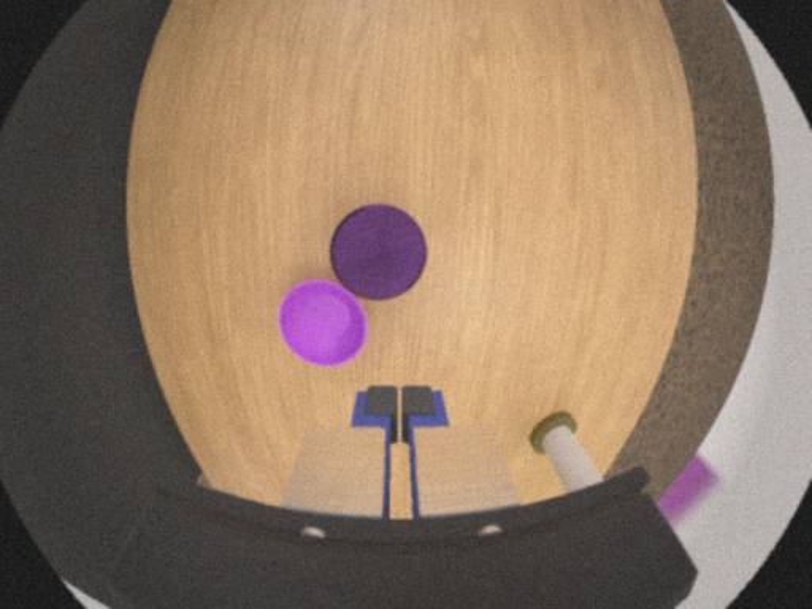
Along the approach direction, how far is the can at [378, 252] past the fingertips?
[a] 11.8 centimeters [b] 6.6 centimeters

a

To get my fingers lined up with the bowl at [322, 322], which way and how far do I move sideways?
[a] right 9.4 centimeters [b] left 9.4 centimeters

b

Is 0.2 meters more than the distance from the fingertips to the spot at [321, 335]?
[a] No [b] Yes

a

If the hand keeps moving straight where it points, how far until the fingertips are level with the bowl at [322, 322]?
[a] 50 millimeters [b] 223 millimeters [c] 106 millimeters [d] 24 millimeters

b

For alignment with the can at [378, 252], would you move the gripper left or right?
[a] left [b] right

a

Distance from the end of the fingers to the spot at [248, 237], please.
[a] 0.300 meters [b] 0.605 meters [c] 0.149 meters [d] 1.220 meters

a

